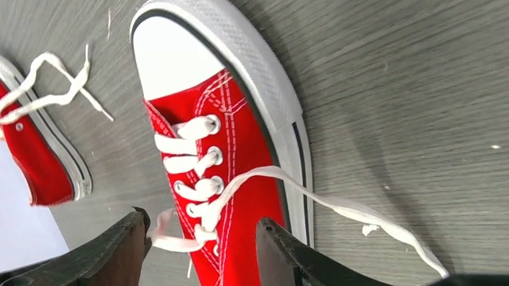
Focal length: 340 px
Question: Going left to right through the image, is the red canvas sneaker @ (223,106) the first of the red canvas sneaker and the shoe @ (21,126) you would count?
Options: no | yes
Answer: no

Question: Is the gripper's left side, from the camera's view, the side facing the shoe?
Options: yes | no
Answer: yes

Question: Subtracting the camera distance of the shoe from that of the red canvas sneaker, is the result negative or positive?
Options: positive | negative
Answer: negative

